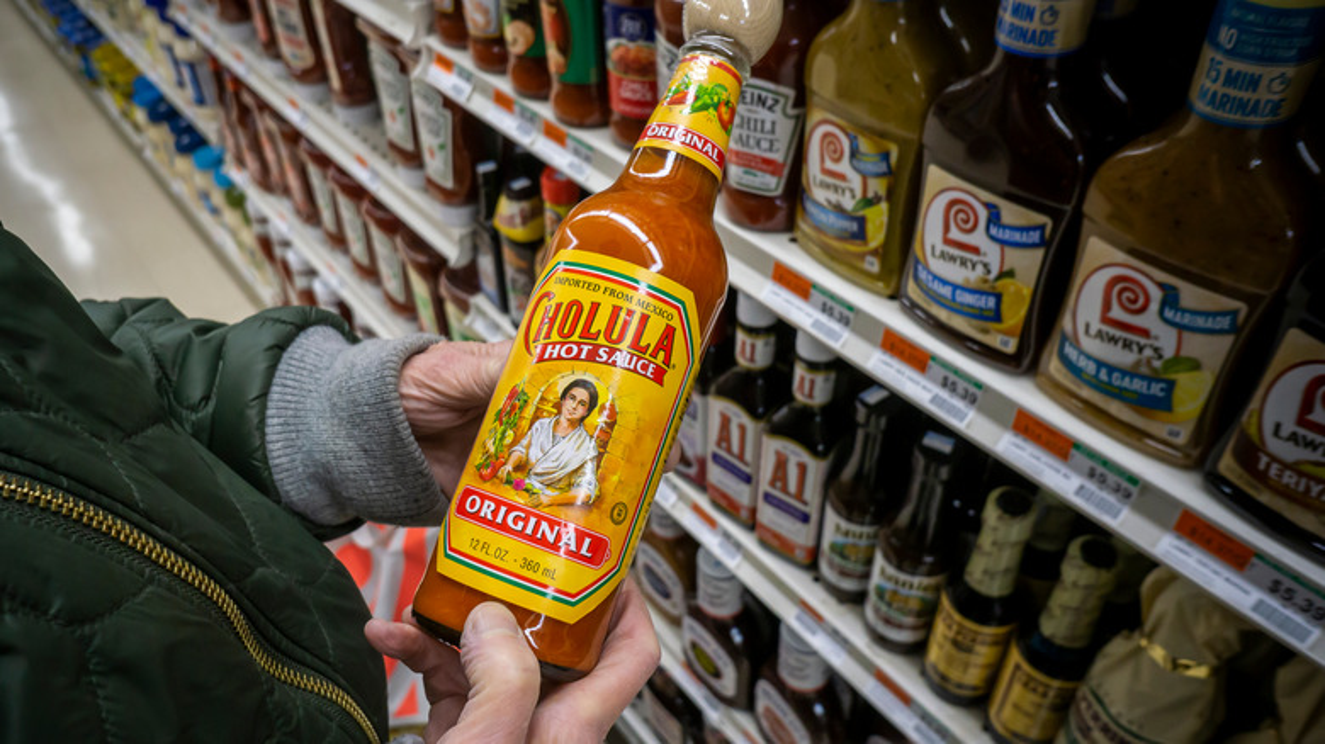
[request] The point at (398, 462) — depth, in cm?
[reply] 47.1
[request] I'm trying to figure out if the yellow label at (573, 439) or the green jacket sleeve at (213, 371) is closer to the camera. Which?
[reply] yellow label
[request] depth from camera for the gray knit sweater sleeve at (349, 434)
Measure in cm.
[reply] 46.5
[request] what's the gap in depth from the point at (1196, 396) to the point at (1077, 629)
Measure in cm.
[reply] 7.6
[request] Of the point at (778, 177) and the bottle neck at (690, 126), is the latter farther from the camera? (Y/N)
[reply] N
